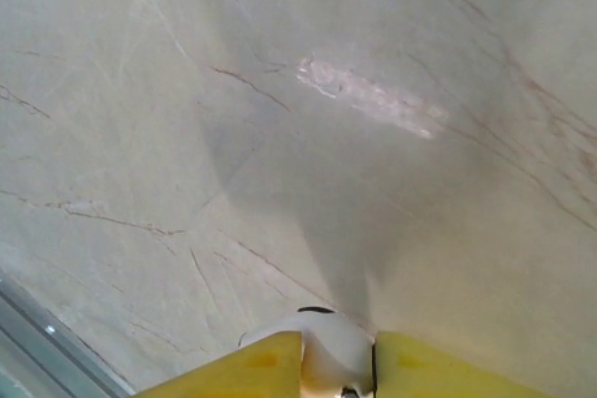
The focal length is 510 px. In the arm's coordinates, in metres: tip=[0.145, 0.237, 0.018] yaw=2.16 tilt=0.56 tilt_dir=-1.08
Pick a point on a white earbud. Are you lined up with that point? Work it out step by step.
White earbud: pixel (333, 373)
Spot straight below the gripper: (337, 361)
Gap right in the image ≈ 0.000 m
Gap up in the image ≈ -0.002 m
Image right, in the arm's axes = (cos(yaw), sin(yaw)) = (cos(2.16), sin(2.16)) = (-0.556, 0.831)
Image up, in the arm's axes = (-sin(yaw), cos(yaw)) = (-0.831, -0.556)
Move = gap right × image right + gap up × image up = 0.000 × (-0.556, 0.831) + (-0.002) × (-0.831, -0.556) = (0.002, 0.001) m
Goal = tip + move = (0.145, 0.237) + (0.002, 0.001) = (0.147, 0.238) m
Length of the move = √(0.002² + 0.001²) = 0.002 m
Lined up (within 0.02 m)? 0.002 < 0.02, so yes
